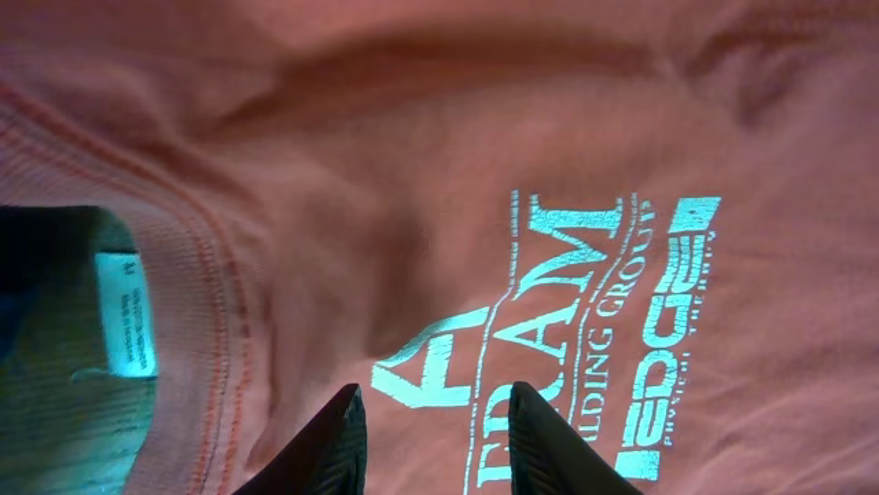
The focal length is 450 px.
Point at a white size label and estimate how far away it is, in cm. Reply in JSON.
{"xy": [124, 316], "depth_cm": 11.1}
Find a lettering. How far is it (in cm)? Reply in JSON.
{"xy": [577, 303], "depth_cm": 12.7}
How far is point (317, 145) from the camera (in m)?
0.104
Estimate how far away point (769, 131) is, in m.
0.120
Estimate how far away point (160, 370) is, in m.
0.115
